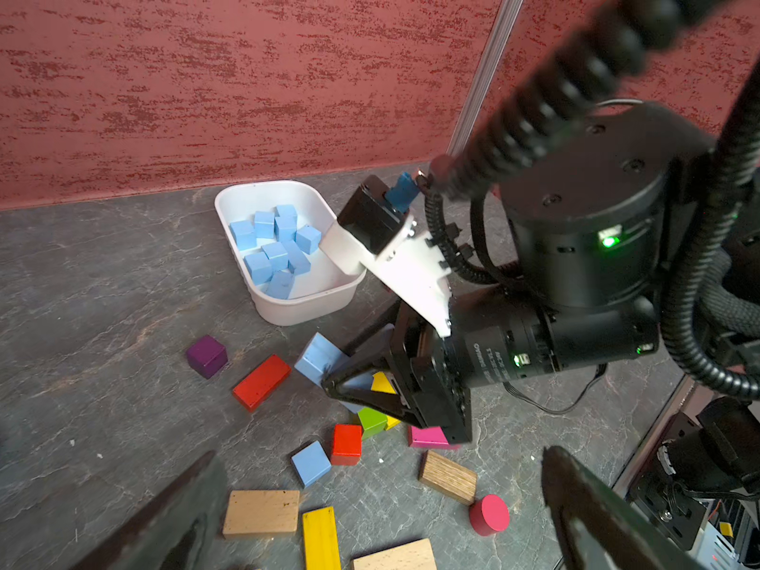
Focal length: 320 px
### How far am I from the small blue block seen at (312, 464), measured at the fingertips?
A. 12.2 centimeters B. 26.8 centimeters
B.

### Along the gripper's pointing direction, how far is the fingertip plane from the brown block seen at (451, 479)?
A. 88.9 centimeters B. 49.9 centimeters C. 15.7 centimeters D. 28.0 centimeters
C.

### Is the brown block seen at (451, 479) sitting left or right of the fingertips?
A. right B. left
A.

